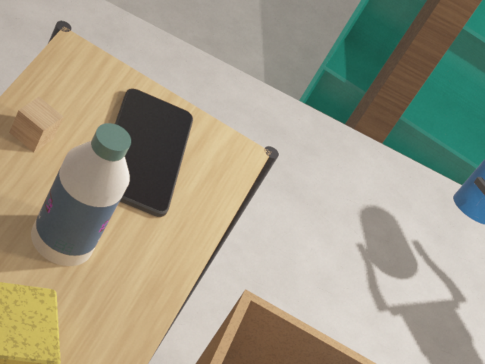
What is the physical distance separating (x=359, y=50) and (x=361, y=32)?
1.66 inches

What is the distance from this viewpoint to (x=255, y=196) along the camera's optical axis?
1931 mm

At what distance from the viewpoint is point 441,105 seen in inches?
117.95

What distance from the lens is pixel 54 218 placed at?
113.2cm

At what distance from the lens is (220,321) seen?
174.9 centimetres

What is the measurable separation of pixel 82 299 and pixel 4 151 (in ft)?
0.556

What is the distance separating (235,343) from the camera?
60.51 inches

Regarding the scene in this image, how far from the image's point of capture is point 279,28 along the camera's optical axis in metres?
3.431

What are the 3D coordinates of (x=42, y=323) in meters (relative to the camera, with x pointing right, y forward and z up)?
(-0.160, 1.073, -0.112)

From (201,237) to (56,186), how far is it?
0.183 m

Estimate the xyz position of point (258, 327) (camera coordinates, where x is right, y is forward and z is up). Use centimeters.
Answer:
(1.7, 150.9, -16.3)

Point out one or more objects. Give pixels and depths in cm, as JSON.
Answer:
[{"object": "bottle", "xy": [82, 197], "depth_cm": 110.4}]

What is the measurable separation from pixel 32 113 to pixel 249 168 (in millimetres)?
235

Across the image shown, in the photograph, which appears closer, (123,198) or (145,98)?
(123,198)

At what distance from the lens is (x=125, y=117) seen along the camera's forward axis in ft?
4.285

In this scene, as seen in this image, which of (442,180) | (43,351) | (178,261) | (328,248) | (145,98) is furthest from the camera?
(442,180)

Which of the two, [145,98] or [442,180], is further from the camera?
[442,180]

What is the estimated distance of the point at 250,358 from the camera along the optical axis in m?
1.544
